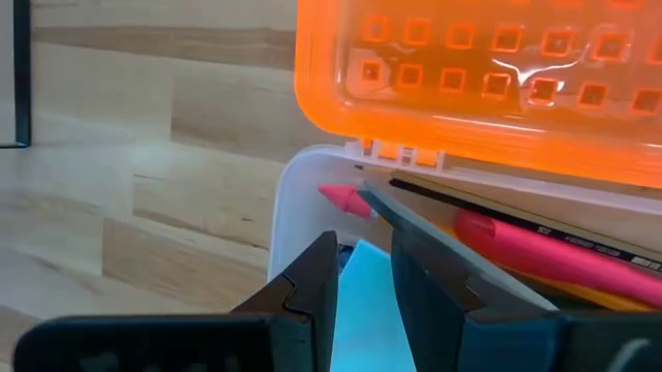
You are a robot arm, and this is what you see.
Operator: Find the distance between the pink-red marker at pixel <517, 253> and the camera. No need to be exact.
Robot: 13 centimetres.
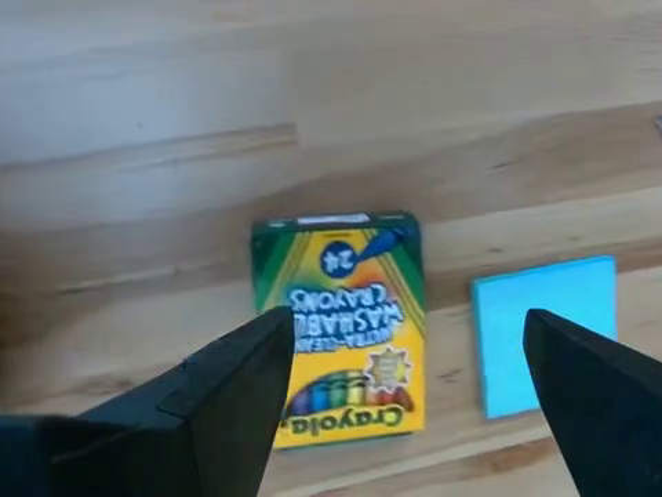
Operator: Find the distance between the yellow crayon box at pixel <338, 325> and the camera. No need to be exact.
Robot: 20 centimetres.
